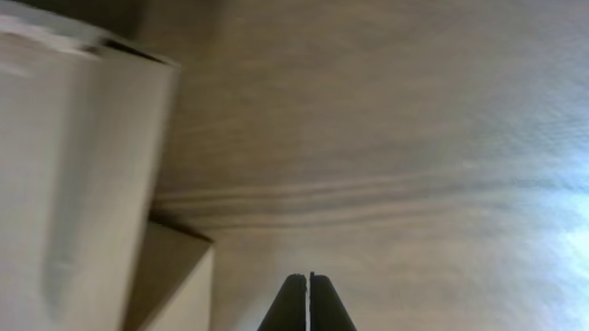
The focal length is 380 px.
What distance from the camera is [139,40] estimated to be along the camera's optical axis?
0.642 feet

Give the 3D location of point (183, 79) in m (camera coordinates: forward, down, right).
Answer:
(0.198, -0.045, -0.057)

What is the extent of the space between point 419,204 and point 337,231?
0.048m

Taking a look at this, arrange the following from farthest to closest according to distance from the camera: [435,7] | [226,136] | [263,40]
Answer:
[226,136]
[263,40]
[435,7]

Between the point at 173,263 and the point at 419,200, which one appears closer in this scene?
the point at 419,200

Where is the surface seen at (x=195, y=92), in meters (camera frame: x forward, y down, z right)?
(0.199, -0.038, -0.051)

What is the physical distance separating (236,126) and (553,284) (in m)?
0.179

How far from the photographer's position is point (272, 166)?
206 mm

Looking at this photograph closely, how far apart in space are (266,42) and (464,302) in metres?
0.173

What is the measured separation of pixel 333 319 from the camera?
0.069m

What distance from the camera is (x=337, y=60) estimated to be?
0.553 feet

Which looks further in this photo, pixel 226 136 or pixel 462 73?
pixel 226 136

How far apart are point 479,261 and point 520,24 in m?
0.116

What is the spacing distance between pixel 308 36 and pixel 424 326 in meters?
0.177

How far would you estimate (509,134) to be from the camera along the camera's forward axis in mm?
160

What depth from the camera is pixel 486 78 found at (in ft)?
0.500

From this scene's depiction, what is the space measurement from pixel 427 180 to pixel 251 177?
0.094 m

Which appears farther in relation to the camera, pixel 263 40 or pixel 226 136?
pixel 226 136

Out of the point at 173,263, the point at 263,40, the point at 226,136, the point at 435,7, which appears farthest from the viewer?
the point at 173,263

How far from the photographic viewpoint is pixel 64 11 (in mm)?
202

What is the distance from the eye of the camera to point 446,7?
0.477 feet

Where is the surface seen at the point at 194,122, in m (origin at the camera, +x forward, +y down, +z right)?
(0.209, -0.023, -0.054)

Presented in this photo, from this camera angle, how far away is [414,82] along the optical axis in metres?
0.162
